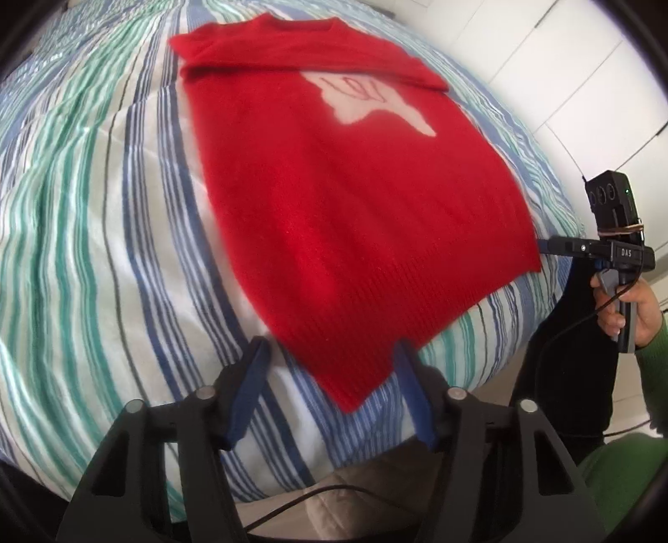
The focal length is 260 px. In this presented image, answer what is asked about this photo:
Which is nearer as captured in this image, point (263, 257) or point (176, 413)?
point (176, 413)

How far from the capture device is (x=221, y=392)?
72 millimetres

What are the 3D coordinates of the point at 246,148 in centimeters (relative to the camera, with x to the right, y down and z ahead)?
(-5.4, -8.2, 14.8)

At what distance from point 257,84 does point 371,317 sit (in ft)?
0.72

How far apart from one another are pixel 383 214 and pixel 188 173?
0.12 m

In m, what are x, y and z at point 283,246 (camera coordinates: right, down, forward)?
(-0.024, -0.015, 0.133)

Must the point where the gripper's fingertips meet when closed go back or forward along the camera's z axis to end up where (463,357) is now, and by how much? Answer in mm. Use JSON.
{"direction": "forward", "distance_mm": 24}

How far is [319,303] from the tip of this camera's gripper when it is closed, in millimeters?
22

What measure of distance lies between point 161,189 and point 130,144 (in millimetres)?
61

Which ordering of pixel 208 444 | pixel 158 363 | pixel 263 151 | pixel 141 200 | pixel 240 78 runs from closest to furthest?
pixel 208 444
pixel 158 363
pixel 141 200
pixel 263 151
pixel 240 78

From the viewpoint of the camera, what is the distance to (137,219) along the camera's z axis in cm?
11.1

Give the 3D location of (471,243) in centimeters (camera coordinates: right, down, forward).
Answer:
(11.2, -2.5, 18.3)

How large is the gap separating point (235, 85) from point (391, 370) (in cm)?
25.3

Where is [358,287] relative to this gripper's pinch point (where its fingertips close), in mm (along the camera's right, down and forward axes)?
(15, -28, 5)

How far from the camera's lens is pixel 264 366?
0.337ft

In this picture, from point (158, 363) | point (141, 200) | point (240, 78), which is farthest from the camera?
point (240, 78)

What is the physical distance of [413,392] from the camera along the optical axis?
82 millimetres

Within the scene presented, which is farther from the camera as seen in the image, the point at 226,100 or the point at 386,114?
the point at 386,114

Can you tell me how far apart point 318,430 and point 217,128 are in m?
0.20

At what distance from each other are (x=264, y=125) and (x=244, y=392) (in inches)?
6.70

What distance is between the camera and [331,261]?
0.14 meters

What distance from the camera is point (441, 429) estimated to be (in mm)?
60

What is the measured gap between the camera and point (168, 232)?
4.51 inches

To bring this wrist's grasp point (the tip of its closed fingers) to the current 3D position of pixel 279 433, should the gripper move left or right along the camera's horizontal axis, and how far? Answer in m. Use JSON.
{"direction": "left", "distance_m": 0.024}

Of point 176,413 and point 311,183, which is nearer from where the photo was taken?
point 176,413

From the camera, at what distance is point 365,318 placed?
5.19 inches

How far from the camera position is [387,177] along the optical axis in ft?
0.57
